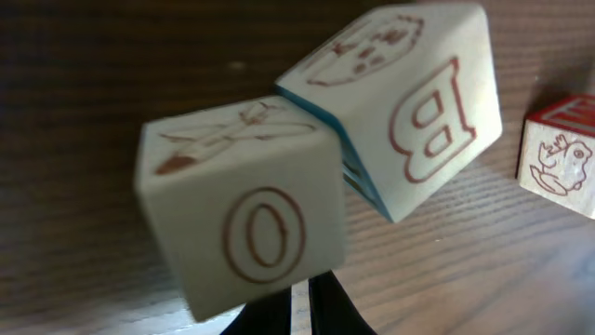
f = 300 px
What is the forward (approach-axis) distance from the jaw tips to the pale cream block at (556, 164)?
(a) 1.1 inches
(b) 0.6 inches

a

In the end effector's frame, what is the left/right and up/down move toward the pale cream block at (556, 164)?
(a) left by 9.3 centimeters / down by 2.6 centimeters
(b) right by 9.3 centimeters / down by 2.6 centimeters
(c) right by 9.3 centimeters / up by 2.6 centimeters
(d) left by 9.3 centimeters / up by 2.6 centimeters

c

